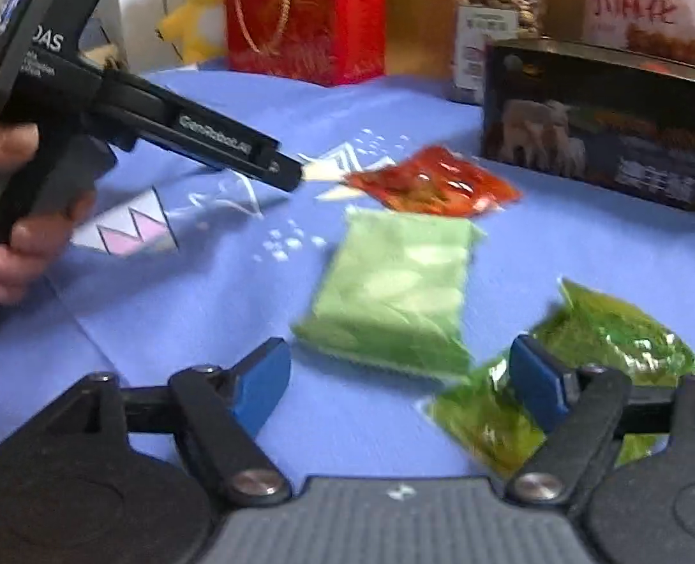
distance camera to the point at <638, 25> = 320 millimeters.
distance camera to the point at <651, 269> = 188 millimeters.
distance camera to the point at <495, 373> = 153 millimeters.
distance camera to the point at <401, 101> = 437 millimeters.
distance camera to the point at <184, 311> = 196 millimeters.
distance camera to the point at <494, 396> = 146 millimeters.
